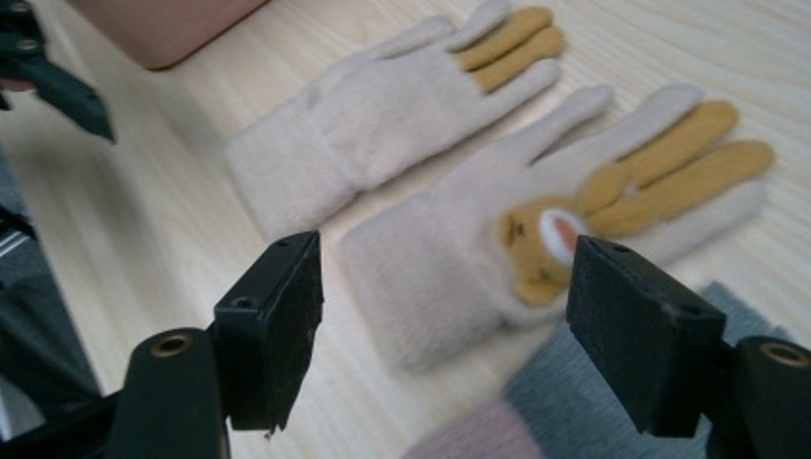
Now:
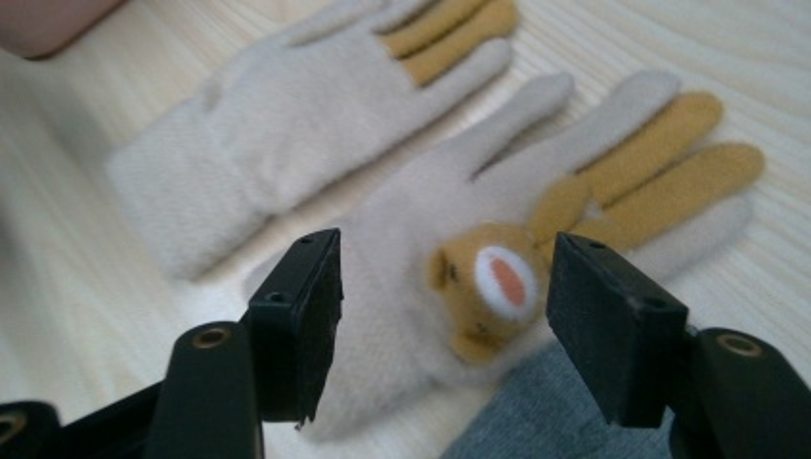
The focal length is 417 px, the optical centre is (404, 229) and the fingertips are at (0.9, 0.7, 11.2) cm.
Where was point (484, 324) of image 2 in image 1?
[546, 269]
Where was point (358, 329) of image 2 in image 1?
[439, 277]
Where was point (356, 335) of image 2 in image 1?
[438, 281]
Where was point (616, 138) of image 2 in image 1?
[650, 135]
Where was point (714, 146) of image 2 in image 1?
[732, 143]
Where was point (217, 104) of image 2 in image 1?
[317, 103]
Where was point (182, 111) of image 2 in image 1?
[289, 108]
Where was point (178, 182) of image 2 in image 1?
[285, 162]
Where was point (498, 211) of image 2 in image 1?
[553, 188]
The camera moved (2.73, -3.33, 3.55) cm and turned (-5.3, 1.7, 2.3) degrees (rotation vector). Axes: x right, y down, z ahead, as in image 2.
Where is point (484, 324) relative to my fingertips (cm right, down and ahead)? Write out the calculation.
Same point in image 1: (546, 269)
Lens distortion: small
Without the rotation = (546, 269) rotated by (5.3, -1.7, -2.3) degrees = (532, 225)
Shift in y = 225 - 324 = -99 px
Pixels from centre = 225 - 229 = -4 px
Depth = (focal length × move down - pixels from centre × move ahead) / shift = (417 × (-3.33) - (-4) × 3.55) / (-99) = (-1388.61 - (-14.2)) / (-99) = -1374.41 / (-99) = 13.9 cm
Right of the camera = (x - centre x) × depth / focal length = (484 - 404) × 13.9 / 417 = 2.7 cm
Down from the camera = (y - centre y) × depth / focal length = (324 - 229) × 13.9 / 417 = 3.2 cm
Offset = (right, down, depth) - fingertips = (2.7, 3.2, 13.9) - (0.9, 0.7, 11.2) = (1.8, 2.5, 2.7) cm
Would closing now pinch that exact spot? no
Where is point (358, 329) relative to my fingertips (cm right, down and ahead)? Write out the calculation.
Same point in image 1: (439, 277)
Lens distortion: small
Without the rotation = (439, 277) rotated by (5.3, -1.7, -2.3) degrees = (427, 237)
Shift in y = 237 - 329 = -92 px
Pixels from centre = 237 - 229 = 8 px
Depth = (focal length × move down - pixels from centre × move ahead) / shift = (417 × (-3.33) - 8 × 3.55) / (-92) = (-1388.61 - 28.4) / (-92) = -1417.01 / (-92) = 15.4 cm
Right of the camera = (x - centre x) × depth / focal length = (358 - 404) × 15.4 / 417 = -1.7 cm
Down from the camera = (y - centre y) × depth / focal length = (329 - 229) × 15.4 / 417 = 3.7 cm
Offset = (right, down, depth) - fingertips = (-1.7, 3.7, 15.4) - (0.9, 0.7, 11.2) = (-2.6, 3.0, 4.2) cm
Would closing now pinch that exact spot? no
